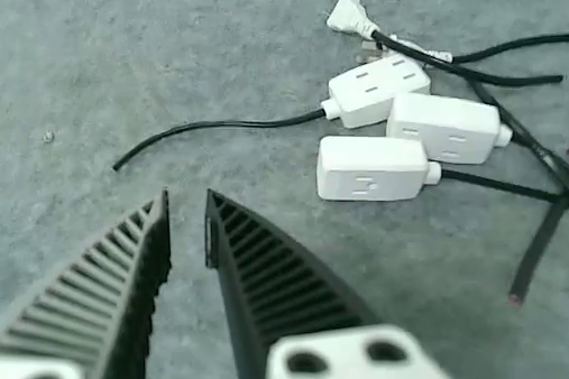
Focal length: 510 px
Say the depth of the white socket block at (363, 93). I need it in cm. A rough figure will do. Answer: 28
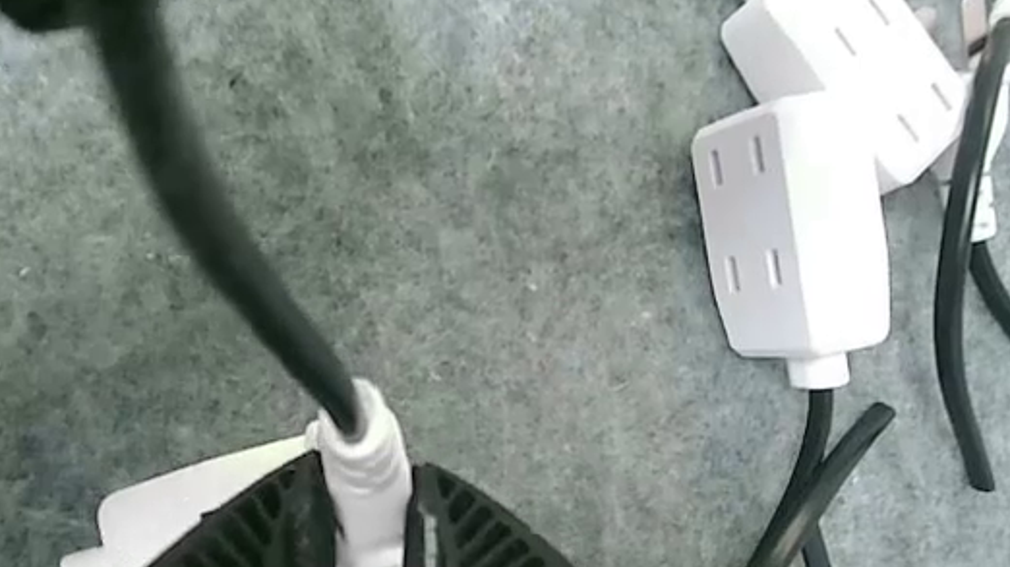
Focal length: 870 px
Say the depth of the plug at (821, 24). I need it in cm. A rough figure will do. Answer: 18
